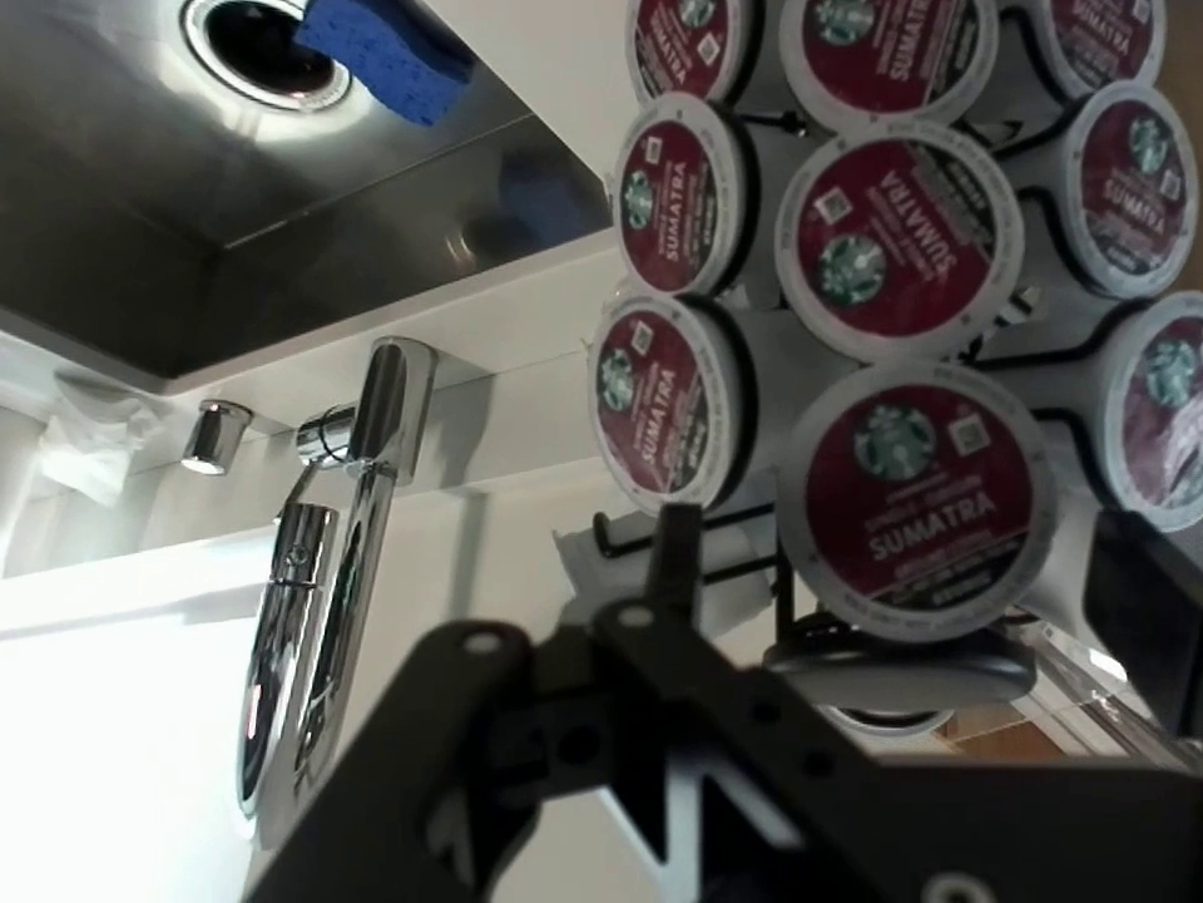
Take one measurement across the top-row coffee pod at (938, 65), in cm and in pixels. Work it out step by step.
True size ~ 14.5 cm
Endpoints: (629, 65), (1159, 65)
Size in pixels = 1159 - 629 = 530 px
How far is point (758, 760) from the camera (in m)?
0.086
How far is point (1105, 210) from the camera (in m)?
0.208
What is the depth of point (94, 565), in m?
1.033
